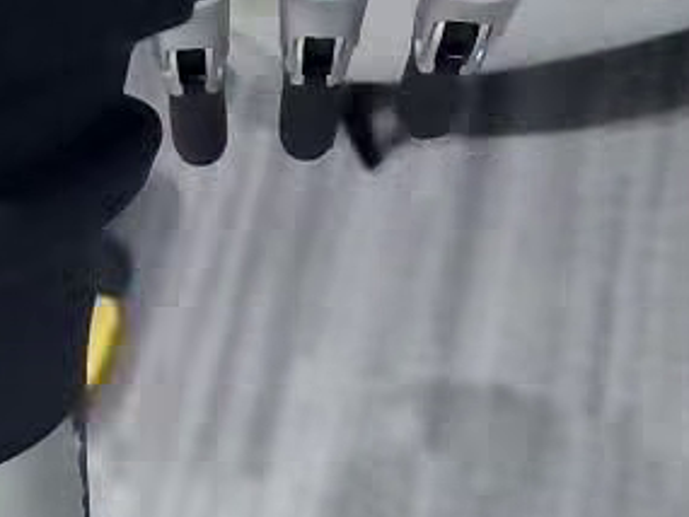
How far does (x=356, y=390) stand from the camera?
29.48 inches

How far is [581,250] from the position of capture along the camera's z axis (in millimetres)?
714

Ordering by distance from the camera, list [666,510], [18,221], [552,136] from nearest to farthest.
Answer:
[18,221]
[666,510]
[552,136]

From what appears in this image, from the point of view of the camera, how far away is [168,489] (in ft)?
2.609

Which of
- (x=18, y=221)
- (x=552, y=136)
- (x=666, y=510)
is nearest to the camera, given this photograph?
(x=18, y=221)

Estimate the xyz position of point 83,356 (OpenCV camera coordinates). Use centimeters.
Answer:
(-3.4, 1.3, 9.1)

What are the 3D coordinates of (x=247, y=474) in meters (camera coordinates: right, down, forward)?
(-0.100, 0.230, 0.761)

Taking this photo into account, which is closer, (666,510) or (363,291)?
(666,510)

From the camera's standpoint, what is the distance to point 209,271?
2.961 feet

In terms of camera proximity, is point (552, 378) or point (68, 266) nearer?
point (68, 266)

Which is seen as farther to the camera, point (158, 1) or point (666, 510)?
point (666, 510)

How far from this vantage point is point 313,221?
2.831 ft

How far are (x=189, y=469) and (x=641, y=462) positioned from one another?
444 mm

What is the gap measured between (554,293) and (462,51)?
23.48 inches

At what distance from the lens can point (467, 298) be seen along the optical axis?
29.13 inches

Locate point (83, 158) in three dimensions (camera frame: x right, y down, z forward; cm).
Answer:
(-2.4, -1.0, 6.6)

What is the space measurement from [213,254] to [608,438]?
19.16 inches

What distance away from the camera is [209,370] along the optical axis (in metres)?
0.840

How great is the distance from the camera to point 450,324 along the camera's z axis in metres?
0.736

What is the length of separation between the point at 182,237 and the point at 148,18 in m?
0.905

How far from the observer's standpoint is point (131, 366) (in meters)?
0.900

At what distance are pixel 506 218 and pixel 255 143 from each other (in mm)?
354

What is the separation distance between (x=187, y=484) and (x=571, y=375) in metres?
0.412
